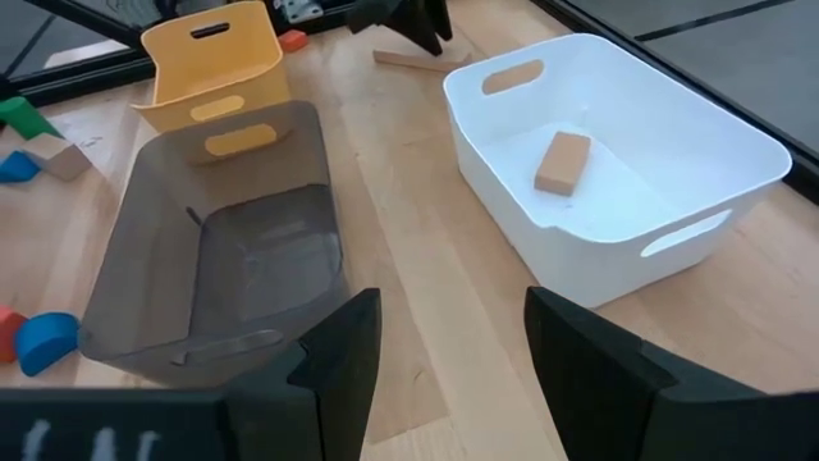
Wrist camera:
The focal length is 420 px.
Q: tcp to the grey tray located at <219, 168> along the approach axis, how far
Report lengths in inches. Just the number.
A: 9.5
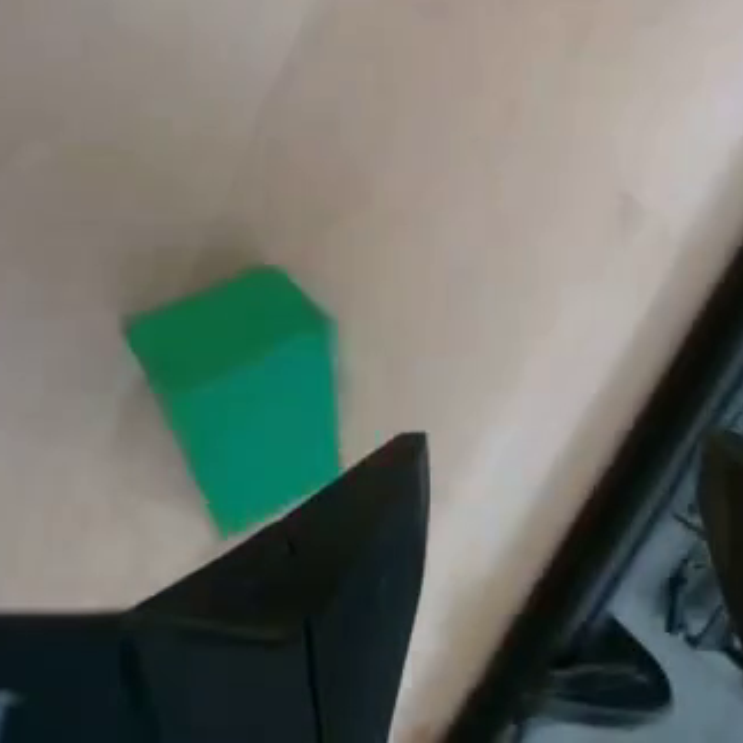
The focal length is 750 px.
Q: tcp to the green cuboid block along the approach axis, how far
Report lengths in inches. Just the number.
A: 0.6
